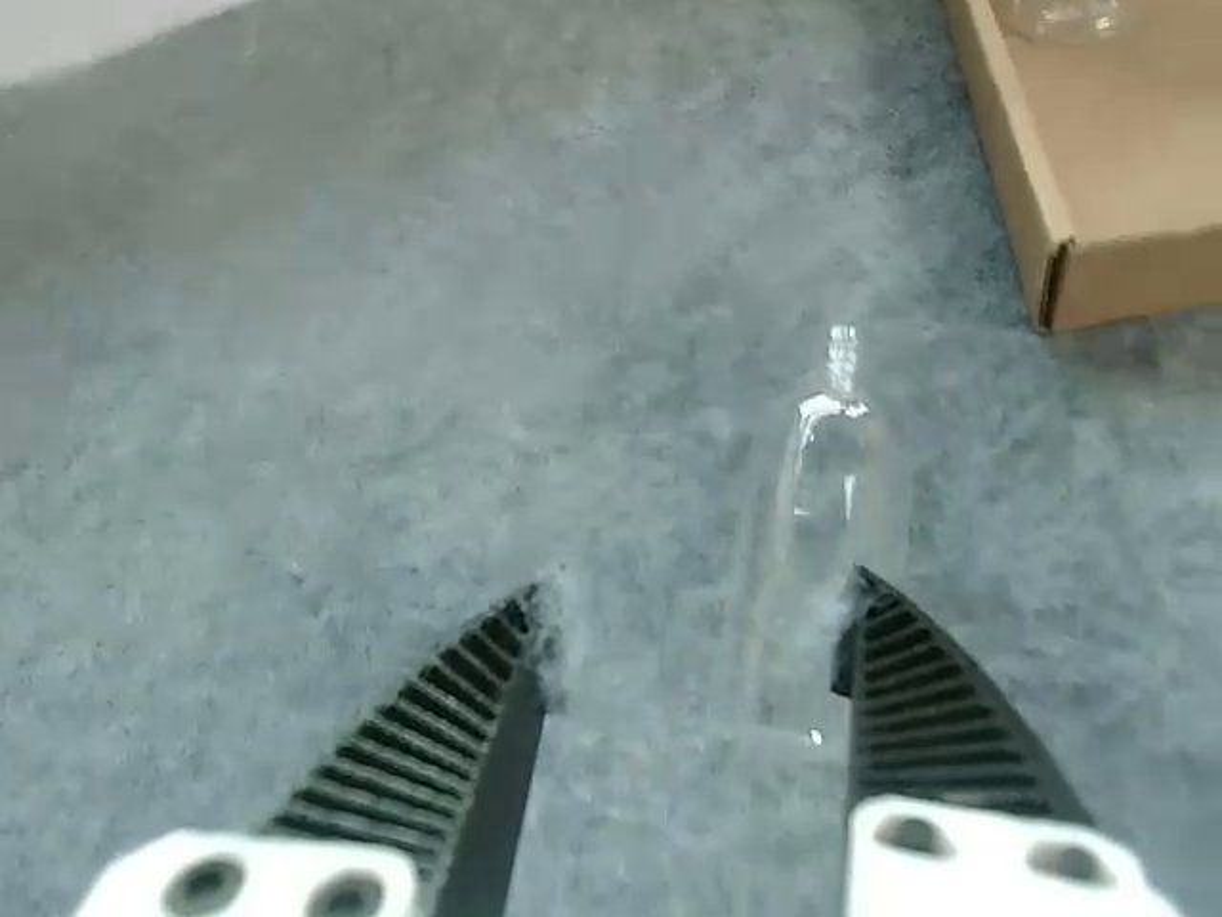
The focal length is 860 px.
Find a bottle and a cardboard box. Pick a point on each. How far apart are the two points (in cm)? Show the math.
Bottle: at (837, 495), depth: about 23.0 cm
Cardboard box: at (1100, 132), depth: about 23.7 cm
Difference in the image plane: about 12.4 cm
Depth difference = 23.7 - 23.0 = 0.7 cm
Straight-line distance = sqrt(difference in the image plane^2 + depth difference^2) = sqrt(12.4^2 + 0.7^2) = 12.4 cm
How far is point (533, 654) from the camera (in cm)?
11.7
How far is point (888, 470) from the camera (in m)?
0.227
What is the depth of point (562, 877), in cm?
22.3
